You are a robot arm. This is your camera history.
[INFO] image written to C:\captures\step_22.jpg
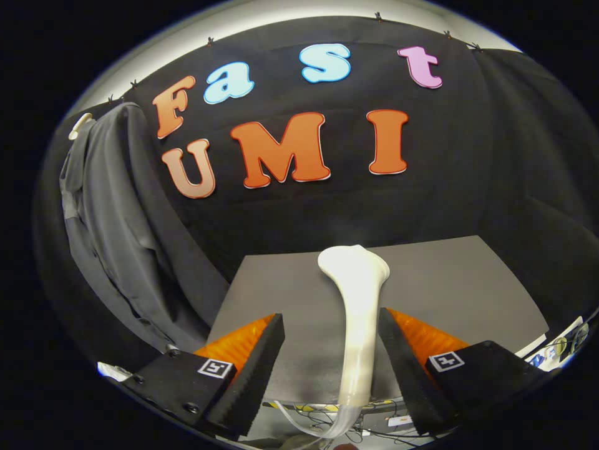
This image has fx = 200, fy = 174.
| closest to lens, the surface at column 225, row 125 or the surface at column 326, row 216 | the surface at column 225, row 125 |
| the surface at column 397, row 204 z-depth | 33.8 in |
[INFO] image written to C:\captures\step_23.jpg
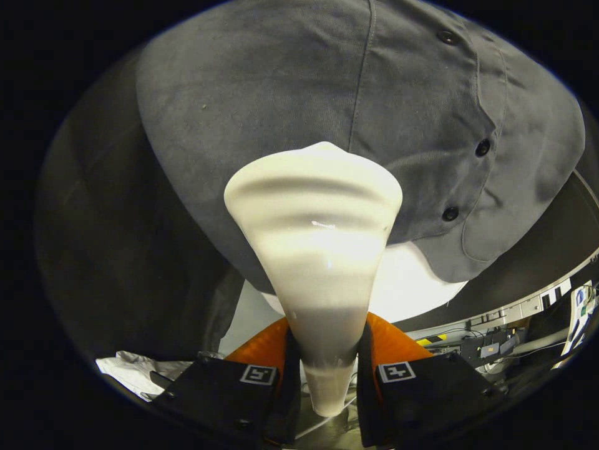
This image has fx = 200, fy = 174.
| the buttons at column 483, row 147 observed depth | 2.9 in |
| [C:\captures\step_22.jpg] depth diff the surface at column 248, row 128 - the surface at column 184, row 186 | -6.5 in |
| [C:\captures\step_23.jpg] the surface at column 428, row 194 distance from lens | 4.3 in |
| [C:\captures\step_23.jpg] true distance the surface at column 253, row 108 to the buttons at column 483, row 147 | 5.0 in |
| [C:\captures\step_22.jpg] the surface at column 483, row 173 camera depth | 26.8 in |
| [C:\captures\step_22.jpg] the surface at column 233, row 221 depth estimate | 38.9 in |
